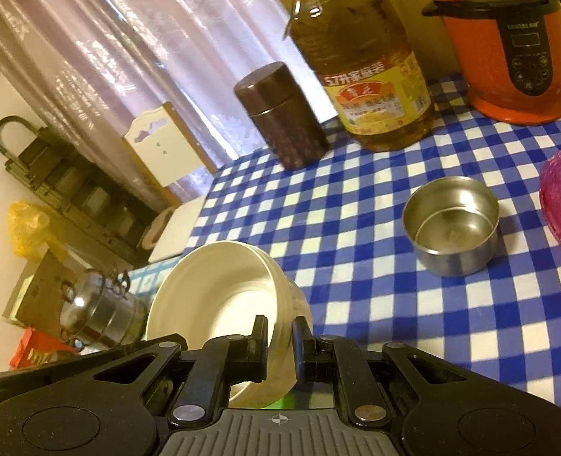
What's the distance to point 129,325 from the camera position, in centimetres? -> 94.8
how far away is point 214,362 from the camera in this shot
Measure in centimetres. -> 7.9
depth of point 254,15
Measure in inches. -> 46.8
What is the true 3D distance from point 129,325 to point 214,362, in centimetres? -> 105.0
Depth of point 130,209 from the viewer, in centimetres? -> 223.5
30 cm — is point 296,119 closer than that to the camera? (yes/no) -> No
